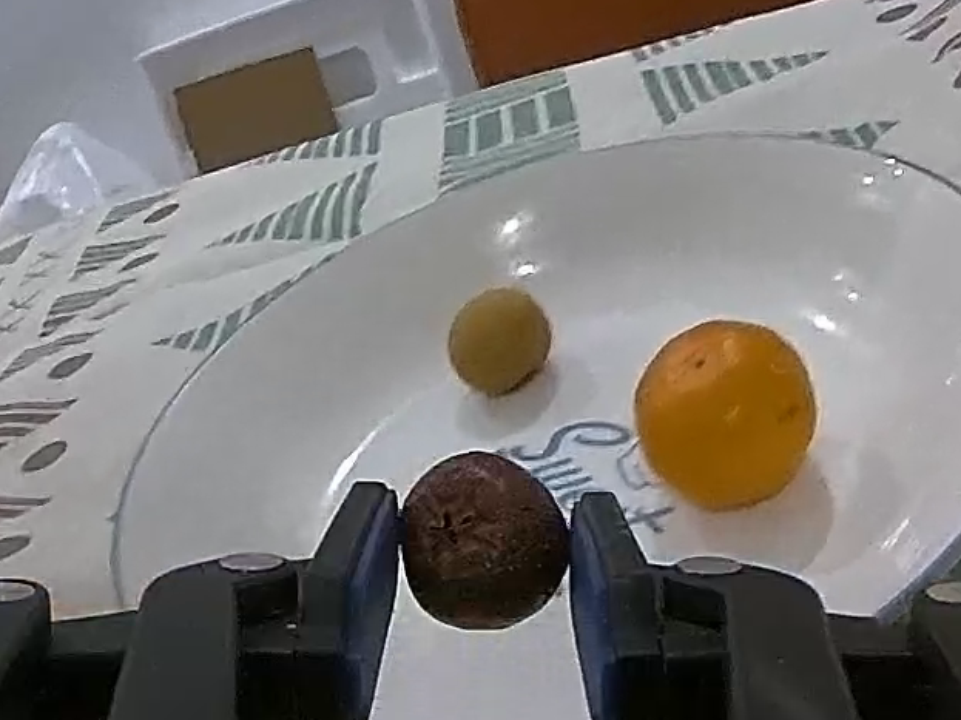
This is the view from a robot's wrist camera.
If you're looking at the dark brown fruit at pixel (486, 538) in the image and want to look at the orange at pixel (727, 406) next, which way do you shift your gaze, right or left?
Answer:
Right
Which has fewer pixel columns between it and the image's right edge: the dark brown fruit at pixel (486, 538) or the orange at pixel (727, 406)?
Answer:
The orange
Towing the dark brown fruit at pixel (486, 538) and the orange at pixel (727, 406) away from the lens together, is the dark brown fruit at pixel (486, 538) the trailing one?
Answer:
Yes
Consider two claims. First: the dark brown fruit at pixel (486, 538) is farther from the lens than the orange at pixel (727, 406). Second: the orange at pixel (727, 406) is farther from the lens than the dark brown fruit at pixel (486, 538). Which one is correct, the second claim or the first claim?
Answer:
The second claim
